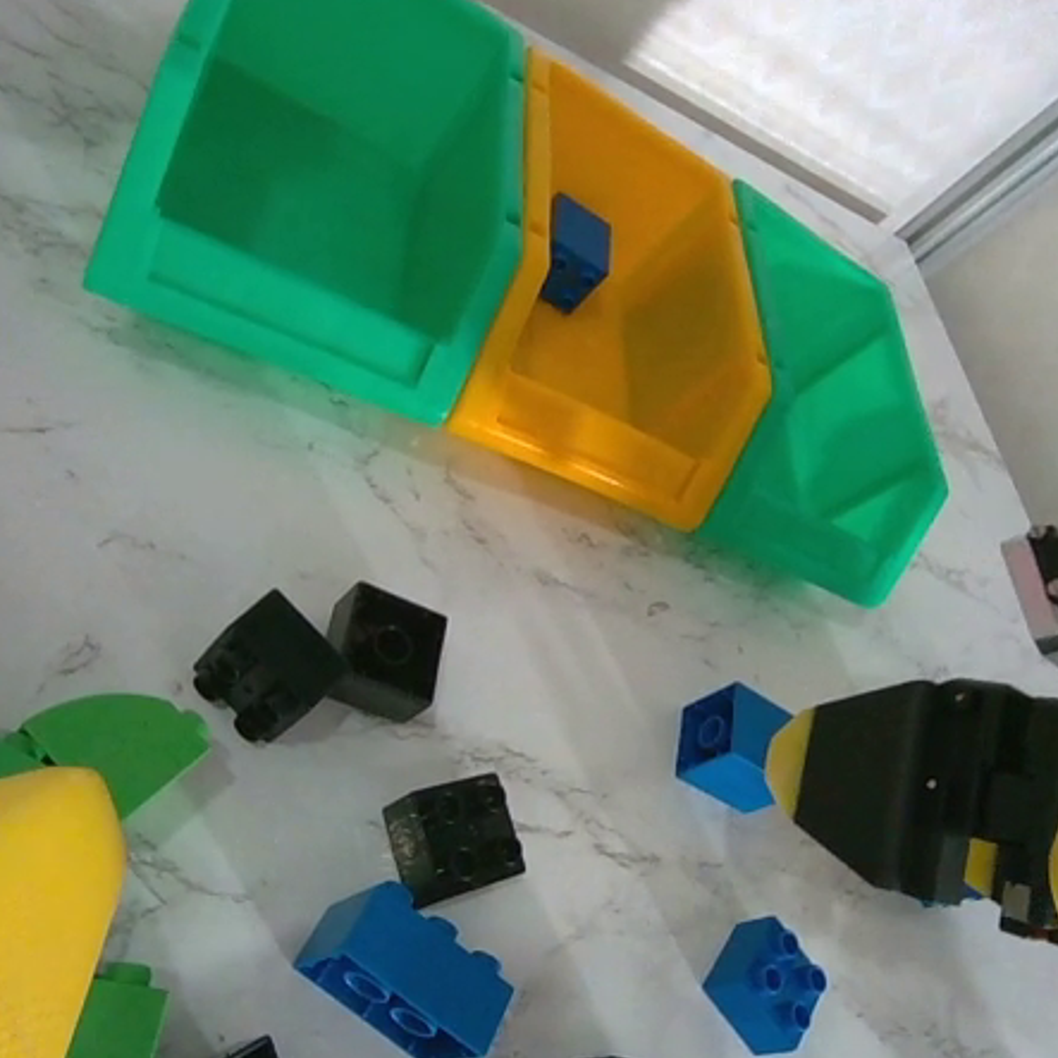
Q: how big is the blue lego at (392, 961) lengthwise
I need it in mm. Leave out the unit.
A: 54
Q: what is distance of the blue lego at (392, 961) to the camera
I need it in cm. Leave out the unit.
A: 23.2
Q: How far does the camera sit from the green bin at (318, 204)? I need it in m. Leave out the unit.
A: 0.384
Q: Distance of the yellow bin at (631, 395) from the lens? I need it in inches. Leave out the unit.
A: 17.6
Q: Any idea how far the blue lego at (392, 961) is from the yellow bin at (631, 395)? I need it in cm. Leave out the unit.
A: 28.4
